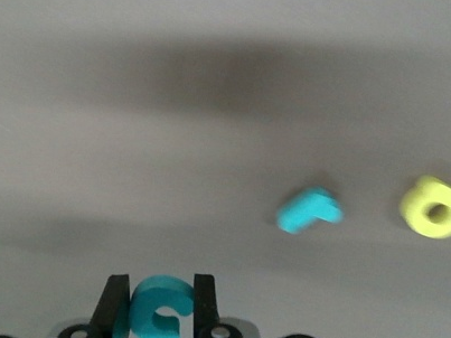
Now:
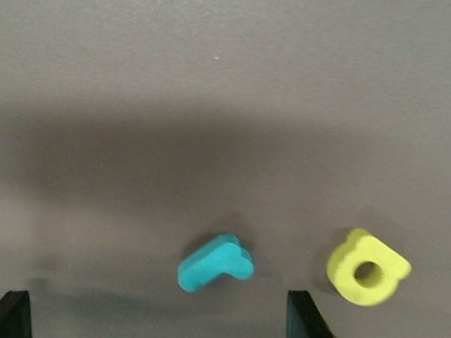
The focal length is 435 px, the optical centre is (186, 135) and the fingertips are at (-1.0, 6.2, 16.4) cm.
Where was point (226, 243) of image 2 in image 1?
[315, 194]
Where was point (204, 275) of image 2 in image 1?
[299, 219]
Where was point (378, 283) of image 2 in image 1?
[447, 220]
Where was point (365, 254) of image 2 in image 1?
[434, 197]
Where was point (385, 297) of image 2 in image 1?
out of view
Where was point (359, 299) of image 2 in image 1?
[430, 232]
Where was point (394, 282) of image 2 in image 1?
out of view
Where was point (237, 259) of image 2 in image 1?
[326, 206]
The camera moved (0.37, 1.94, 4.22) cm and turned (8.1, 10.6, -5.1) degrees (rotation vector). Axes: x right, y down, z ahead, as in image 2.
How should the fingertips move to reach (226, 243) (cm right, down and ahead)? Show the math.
Same point in image 1: (315, 194)
Lens distortion: small
With the camera's turn undone = (315, 194) rotated by (-8.1, -10.6, 5.1) degrees = (225, 263)
Parallax in y = 263 - 243 = 20 px
Pixels from centre = 263 - 135 = 128 px
Depth = (focal length * move down - pixels from centre * move ahead) / parallax = (435 * 1.94 - 128 * 4.22) / 20 = (843.9 - 540.16) / 20 = 303.74 / 20 = 15.2 cm
Right of the camera = (x - centre x) * depth / focal length = (226 - 186) * 15.2 / 435 = 1.4 cm
Down from the camera = (y - centre y) * depth / focal length = (243 - 135) * 15.2 / 435 = 3.8 cm
Offset = (right, down, depth) - fingertips = (1.4, 3.8, 15.2) - (-1.0, 6.2, 16.4) = (2.4, -2.4, -1.2) cm
Between the fingers? no
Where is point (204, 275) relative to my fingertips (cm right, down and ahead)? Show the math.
Same point in image 1: (299, 219)
Lens distortion: small
With the camera's turn undone = (299, 219) rotated by (-8.1, -10.6, 5.1) degrees = (208, 288)
Parallax in y = 288 - 275 = 13 px
Pixels from centre = 288 - 135 = 153 px
Depth = (focal length * move down - pixels from centre * move ahead) / parallax = (435 * 1.94 - 153 * 4.22) / 13 = (843.9 - 645.66) / 13 = 198.24 / 13 = 15.2 cm
Right of the camera = (x - centre x) * depth / focal length = (204 - 186) * 15.2 / 435 = 0.6 cm
Down from the camera = (y - centre y) * depth / focal length = (275 - 135) * 15.2 / 435 = 4.9 cm
Offset = (right, down, depth) - fingertips = (0.6, 4.9, 15.2) - (-1.0, 6.2, 16.4) = (1.6, -1.3, -1.2) cm
Between the fingers? maybe
